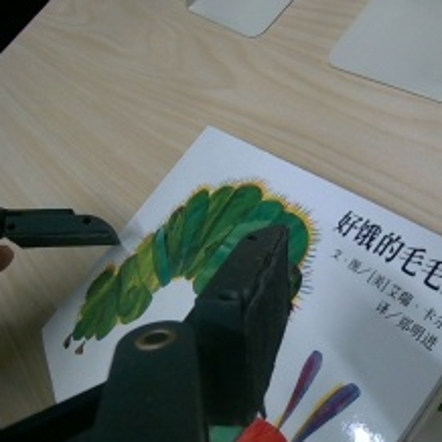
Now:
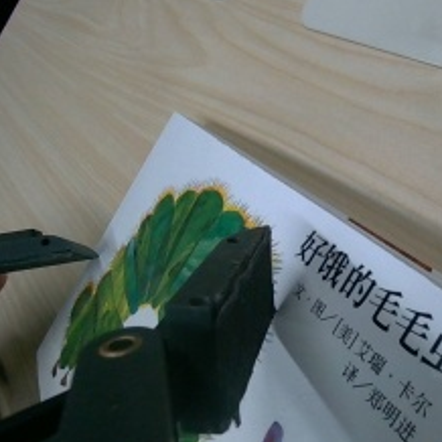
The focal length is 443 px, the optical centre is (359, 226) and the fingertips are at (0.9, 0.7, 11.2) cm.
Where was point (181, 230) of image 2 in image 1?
[218, 216]
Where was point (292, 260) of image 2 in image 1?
[331, 233]
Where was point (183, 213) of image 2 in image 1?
[219, 204]
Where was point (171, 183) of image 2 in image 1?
[205, 181]
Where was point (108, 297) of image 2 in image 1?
[133, 275]
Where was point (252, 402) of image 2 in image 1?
[291, 347]
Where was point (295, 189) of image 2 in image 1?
[333, 182]
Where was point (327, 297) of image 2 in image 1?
[362, 256]
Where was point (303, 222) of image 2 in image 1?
[340, 205]
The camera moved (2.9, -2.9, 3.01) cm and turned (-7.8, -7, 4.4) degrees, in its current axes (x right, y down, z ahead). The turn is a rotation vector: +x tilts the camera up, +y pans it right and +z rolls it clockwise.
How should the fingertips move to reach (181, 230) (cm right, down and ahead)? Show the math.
Match in image 1: (218, 216)
Lens distortion: small
Corrected for the turn = (218, 216) rotated by (7.8, 7, -4.4) degrees = (272, 165)
Shift in x = 272 − 181 = 91 px
Pixels from centre = 272 − 359 = -87 px
Depth = (focal length × move right − pixels from centre × move ahead) ÷ shift = (443 × 2.9 − (-87) × 3.01) ÷ 91 = (1284.7 − (-261.87)) ÷ 91 = 1546.57 ÷ 91 = 17.0 cm
Right of the camera = (x − centre x) × depth ÷ focal length = (181 − 359) × 17.0 ÷ 443 = -6.8 cm
Down from the camera = (y − centre y) × depth ÷ focal length = (230 − 226) × 17.0 ÷ 443 = 0.2 cm
Offset = (right, down, depth) − fingertips = (-6.8, 0.2, 17.0) − (0.9, 0.7, 11.2) = (-7.7, -0.5, 5.8) cm
Between the fingers? no
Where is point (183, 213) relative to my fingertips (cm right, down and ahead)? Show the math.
Match in image 1: (219, 204)
Lens distortion: small
Corrected for the turn = (219, 204) rotated by (7.8, 7, -4.4) degrees = (272, 153)
Shift in x = 272 − 183 = 89 px
Pixels from centre = 272 − 359 = -87 px
Depth = (focal length × move right − pixels from centre × move ahead) ÷ shift = (443 × 2.9 − (-87) × 3.01) ÷ 89 = (1284.7 − (-261.87)) ÷ 89 = 1546.57 ÷ 89 = 17.4 cm
Right of the camera = (x − centre x) × depth ÷ focal length = (183 − 359) × 17.4 ÷ 443 = -6.9 cm
Down from the camera = (y − centre y) × depth ÷ focal length = (213 − 226) × 17.4 ÷ 443 = -0.5 cm
Offset = (right, down, depth) − fingertips = (-6.9, -0.5, 17.4) − (0.9, 0.7, 11.2) = (-7.8, -1.2, 6.2) cm
Between the fingers? no
